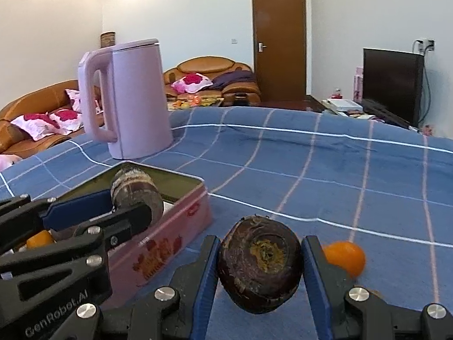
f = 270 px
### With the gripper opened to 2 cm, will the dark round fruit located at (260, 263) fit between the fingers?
no

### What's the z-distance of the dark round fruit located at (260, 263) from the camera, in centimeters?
10.1

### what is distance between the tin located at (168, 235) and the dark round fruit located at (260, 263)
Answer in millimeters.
148

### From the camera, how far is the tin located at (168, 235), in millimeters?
224

